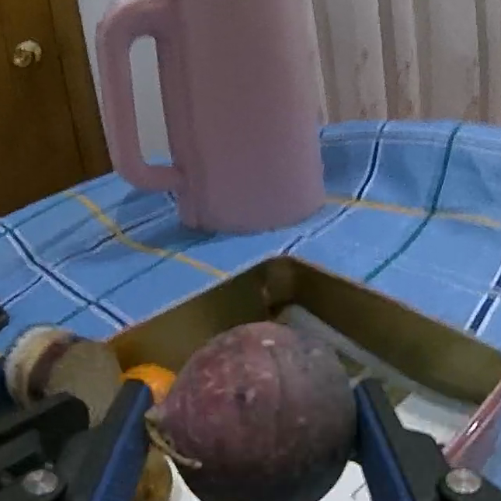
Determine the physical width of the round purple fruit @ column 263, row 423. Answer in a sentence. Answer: For the round purple fruit @ column 263, row 423, the width is 4.5 centimetres.
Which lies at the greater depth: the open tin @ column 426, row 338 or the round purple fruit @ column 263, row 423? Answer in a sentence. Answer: Measured from the camera, the farther of the open tin @ column 426, row 338 and the round purple fruit @ column 263, row 423 is the open tin.
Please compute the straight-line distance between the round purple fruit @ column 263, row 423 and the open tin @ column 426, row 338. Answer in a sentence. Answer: The vector from the round purple fruit @ column 263, row 423 to the open tin @ column 426, row 338 has a length of 13.1 centimetres.
